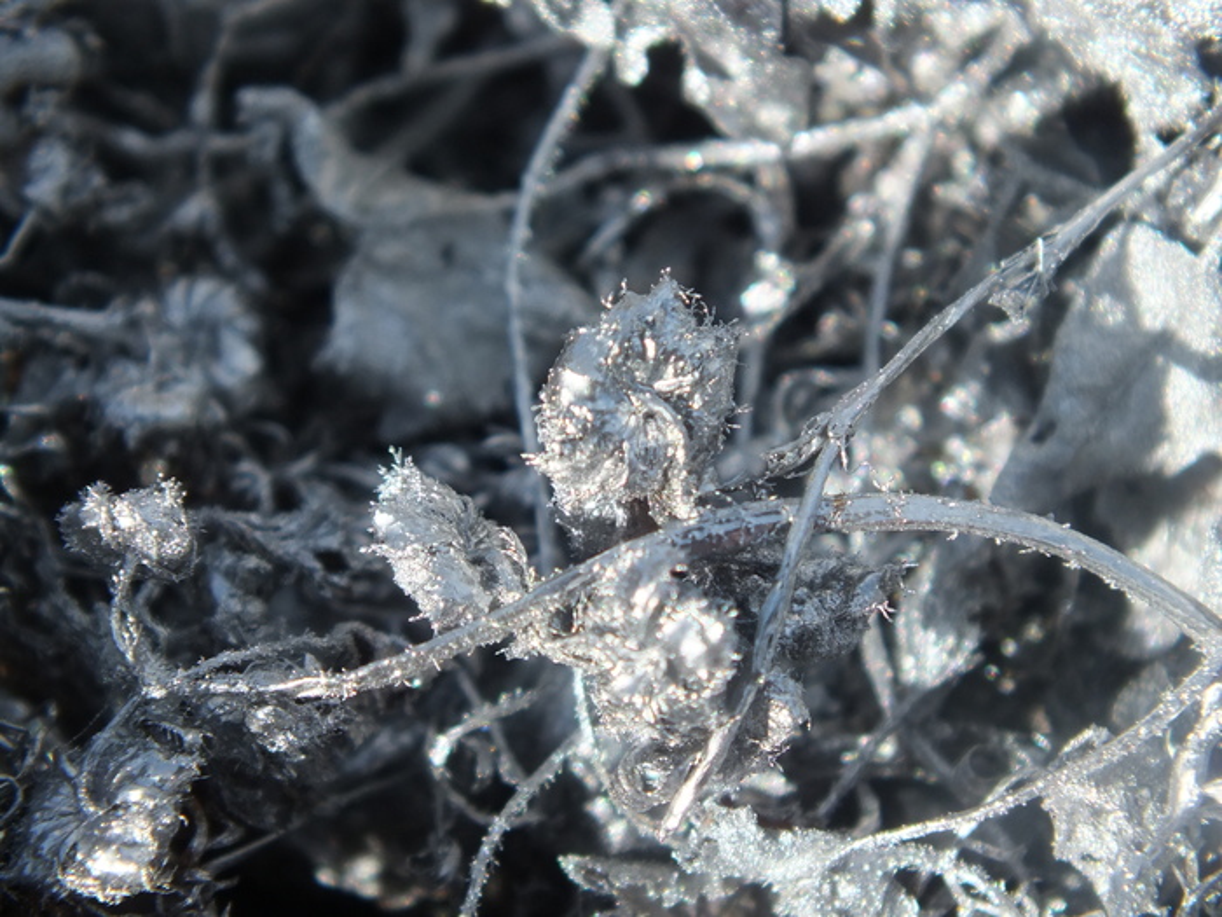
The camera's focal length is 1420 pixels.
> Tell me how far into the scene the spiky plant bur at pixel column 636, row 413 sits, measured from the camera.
5.3 centimetres
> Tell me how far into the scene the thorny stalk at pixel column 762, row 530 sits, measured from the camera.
5.5 centimetres
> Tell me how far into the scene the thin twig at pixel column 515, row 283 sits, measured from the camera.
7.2 centimetres
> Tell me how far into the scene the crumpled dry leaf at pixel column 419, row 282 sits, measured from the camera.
7.7 centimetres
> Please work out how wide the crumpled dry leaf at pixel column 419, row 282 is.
1.2 centimetres
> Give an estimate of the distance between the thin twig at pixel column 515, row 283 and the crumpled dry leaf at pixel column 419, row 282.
0.7 centimetres
